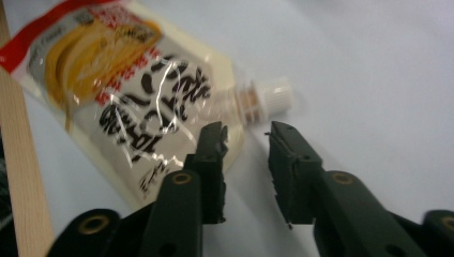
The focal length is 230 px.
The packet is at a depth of 13 cm.
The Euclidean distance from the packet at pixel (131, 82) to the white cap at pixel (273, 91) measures 8 cm.
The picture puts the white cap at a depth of 13 cm.
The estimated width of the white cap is 2 cm.
